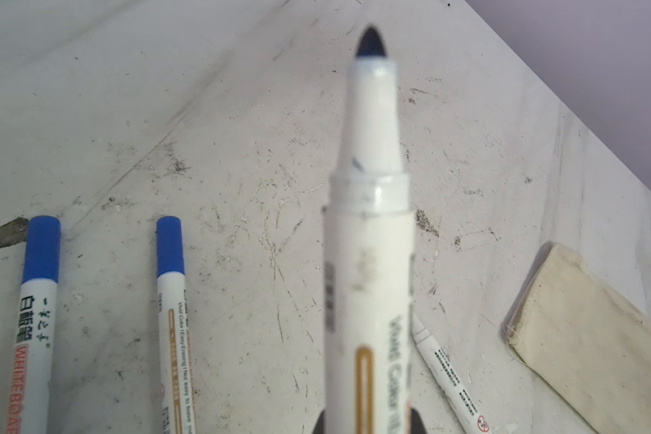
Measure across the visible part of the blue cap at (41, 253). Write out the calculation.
Real size ~ 3.2 cm
Edges: (40, 278), (45, 216)
Apparent size = sqrt((45 - 40)**2 + (278 - 216)**2) = 62 px
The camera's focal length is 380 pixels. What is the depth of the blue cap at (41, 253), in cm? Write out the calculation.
Depth = focal length * real size / apparent size = 380 * 3.2 / 62 = 19.6 cm
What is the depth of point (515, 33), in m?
0.594
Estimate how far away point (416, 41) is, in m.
0.454
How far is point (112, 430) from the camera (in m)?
0.174
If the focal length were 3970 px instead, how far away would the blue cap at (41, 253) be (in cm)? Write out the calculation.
Depth = focal length * real size / apparent size = 3970 * 3.2 / 62 = 204.9 cm
